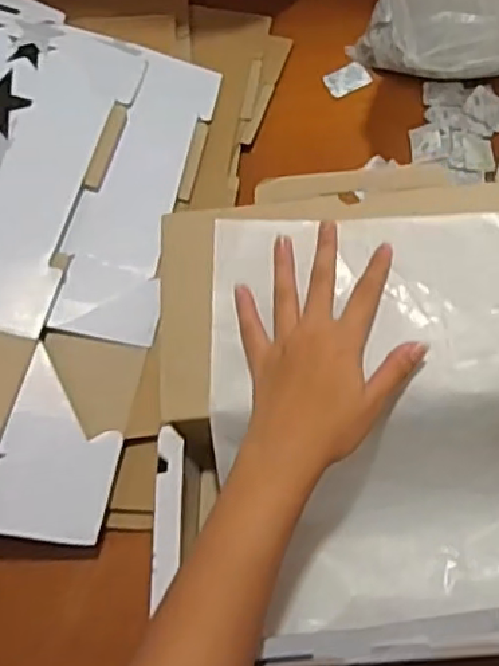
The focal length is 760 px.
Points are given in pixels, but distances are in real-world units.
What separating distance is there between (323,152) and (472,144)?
139mm

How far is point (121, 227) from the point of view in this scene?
25.30 inches

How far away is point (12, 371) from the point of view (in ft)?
1.969

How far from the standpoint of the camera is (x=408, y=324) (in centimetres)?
50.5

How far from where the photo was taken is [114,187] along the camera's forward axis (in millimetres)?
652

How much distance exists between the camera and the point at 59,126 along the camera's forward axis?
0.653 m

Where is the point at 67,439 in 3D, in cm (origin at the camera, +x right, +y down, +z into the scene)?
(-12.7, 7.2, 60.1)

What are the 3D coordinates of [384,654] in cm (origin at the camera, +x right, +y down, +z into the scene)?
(8.1, 18.1, 46.3)

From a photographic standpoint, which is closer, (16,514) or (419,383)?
(419,383)

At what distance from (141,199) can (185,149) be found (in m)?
0.067

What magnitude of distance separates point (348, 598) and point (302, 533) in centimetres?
5.3

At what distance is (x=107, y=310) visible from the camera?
623 millimetres

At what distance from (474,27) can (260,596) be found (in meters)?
0.404

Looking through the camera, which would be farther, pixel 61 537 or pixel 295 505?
pixel 61 537

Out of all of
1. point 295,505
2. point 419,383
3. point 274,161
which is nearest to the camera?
point 295,505

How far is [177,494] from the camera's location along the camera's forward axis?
0.516 meters

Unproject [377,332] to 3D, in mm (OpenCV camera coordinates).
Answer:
(87, -2, 507)

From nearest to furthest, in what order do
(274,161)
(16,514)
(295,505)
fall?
(295,505), (16,514), (274,161)

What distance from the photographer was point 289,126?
27.81 inches

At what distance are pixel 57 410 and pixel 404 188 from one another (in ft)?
0.991

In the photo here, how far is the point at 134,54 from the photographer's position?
2.279ft

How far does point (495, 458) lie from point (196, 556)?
24.3 cm
